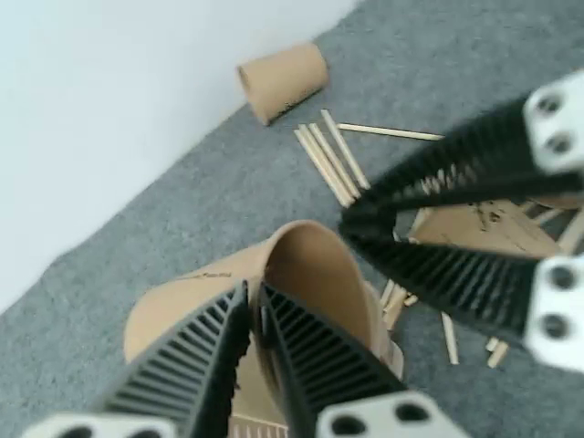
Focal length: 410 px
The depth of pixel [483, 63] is 380 mm.
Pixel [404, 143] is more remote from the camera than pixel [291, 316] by 263 mm.
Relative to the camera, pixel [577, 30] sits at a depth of 372 mm.
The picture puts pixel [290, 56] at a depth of 420 mm.
